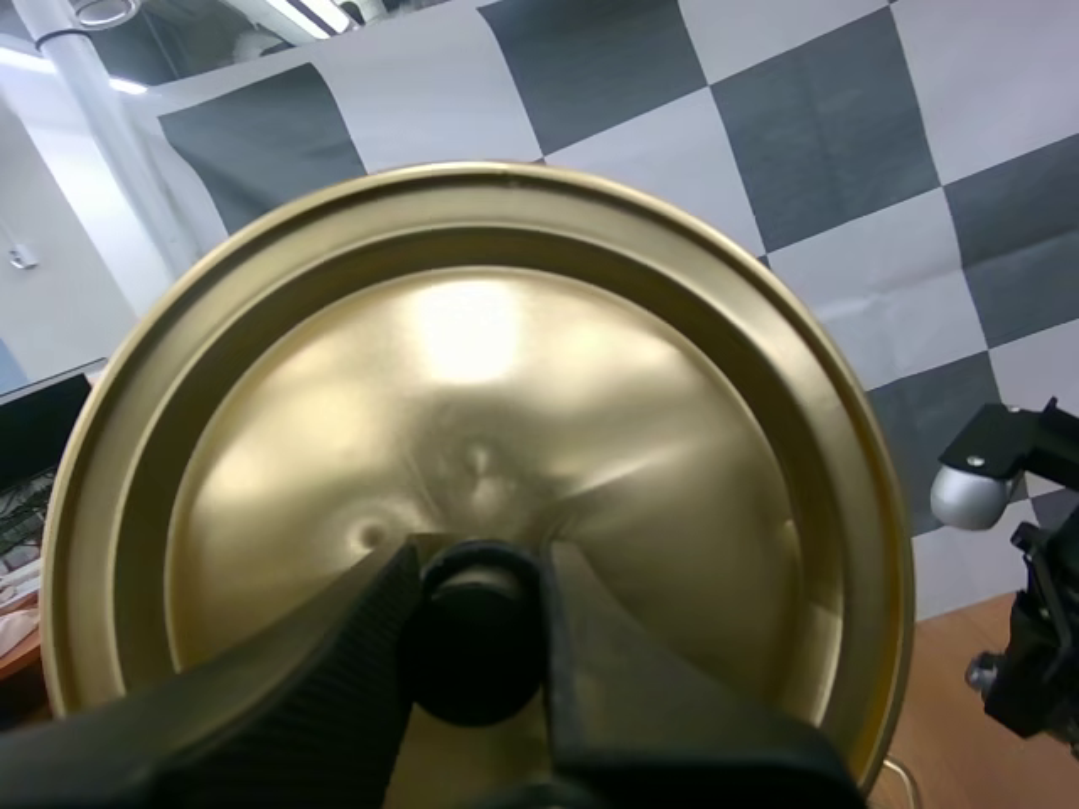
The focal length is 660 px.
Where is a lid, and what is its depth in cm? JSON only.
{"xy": [466, 349], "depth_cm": 14.7}
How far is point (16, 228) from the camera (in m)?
3.83
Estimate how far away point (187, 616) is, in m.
0.14
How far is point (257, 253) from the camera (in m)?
0.14
